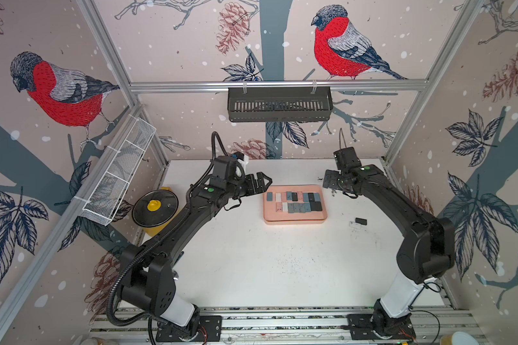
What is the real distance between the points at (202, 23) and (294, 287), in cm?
97.5
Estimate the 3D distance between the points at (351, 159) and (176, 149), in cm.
88.9
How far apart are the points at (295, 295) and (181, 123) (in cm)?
87.4
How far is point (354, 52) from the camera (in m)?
0.882
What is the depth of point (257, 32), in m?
0.829
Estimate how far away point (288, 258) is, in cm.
89.7
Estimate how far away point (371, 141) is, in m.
1.197
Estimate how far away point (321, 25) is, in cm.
81.5
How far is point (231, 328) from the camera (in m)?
0.759
